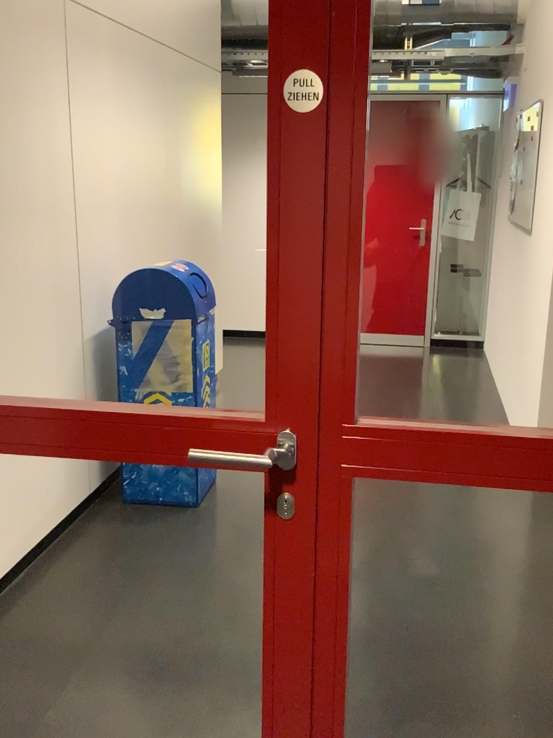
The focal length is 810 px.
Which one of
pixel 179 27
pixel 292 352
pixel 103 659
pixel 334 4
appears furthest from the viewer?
pixel 179 27

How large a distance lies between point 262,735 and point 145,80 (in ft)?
11.6

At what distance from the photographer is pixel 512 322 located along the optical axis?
4.37m

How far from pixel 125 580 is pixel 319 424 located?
1.95 metres

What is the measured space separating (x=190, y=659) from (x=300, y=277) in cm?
169

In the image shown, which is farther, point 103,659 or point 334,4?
point 103,659

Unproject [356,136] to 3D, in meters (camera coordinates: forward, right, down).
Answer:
(1.21, 0.12, -0.35)

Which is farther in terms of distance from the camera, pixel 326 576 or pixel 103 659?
pixel 103 659

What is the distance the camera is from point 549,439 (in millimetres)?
1290

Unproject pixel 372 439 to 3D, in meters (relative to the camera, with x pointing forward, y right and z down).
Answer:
(1.33, 0.16, 0.12)

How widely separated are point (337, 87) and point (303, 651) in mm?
952

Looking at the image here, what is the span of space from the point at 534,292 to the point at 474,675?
2123mm

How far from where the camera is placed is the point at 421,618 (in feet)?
9.20

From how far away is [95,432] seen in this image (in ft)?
4.65

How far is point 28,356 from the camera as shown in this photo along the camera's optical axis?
9.96ft

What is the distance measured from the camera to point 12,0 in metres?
2.81

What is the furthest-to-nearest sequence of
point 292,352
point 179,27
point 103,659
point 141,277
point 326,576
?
point 179,27 → point 141,277 → point 103,659 → point 326,576 → point 292,352

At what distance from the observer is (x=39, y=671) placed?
8.15ft

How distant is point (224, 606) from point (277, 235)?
6.31 feet

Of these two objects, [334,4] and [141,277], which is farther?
[141,277]

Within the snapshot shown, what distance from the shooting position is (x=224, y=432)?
4.50 feet

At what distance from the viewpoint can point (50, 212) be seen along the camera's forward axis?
3150 mm

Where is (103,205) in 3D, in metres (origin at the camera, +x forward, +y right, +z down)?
(3.66, -0.78, -0.74)
